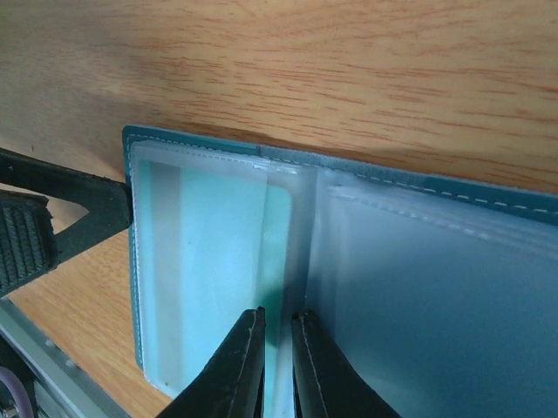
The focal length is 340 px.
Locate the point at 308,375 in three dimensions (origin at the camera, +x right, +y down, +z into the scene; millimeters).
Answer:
(6, 32, 64)

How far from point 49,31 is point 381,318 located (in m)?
0.169

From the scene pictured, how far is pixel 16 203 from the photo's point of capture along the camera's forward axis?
0.222 feet

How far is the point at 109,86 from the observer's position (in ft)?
0.417

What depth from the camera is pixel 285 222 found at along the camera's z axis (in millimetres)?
84

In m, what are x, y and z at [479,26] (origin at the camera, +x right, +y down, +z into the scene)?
(0.037, -0.033, 0.062)

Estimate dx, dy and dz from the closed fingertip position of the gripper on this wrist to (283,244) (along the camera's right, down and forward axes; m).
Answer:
(0.001, -0.024, -0.010)

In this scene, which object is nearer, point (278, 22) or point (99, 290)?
point (278, 22)

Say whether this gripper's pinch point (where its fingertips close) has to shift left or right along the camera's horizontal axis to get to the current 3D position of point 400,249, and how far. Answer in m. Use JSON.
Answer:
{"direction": "right", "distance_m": 0.025}

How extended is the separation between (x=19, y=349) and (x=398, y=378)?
0.298 m

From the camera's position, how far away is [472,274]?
6.4 centimetres

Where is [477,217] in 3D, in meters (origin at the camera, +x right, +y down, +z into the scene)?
(0.038, 0.002, 0.064)

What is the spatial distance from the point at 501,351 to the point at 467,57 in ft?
0.184

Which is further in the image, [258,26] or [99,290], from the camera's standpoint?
[99,290]

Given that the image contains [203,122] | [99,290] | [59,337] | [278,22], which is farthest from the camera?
[59,337]

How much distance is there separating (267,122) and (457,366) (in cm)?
7.1

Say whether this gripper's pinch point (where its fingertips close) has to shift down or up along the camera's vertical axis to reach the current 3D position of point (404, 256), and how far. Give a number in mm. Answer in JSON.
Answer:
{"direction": "up", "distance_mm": 24}

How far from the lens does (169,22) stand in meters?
0.104

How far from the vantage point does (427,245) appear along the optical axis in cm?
6.8

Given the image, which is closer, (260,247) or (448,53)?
(448,53)

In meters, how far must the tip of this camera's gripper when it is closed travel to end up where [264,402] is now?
0.026

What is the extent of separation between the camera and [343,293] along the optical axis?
0.081m

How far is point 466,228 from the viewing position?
64mm

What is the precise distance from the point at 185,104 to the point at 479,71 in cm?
8.0

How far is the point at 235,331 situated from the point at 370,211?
0.040 metres

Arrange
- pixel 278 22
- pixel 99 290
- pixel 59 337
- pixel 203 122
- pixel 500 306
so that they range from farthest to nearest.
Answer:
pixel 59 337 > pixel 99 290 > pixel 203 122 > pixel 278 22 > pixel 500 306

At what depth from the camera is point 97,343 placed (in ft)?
0.597
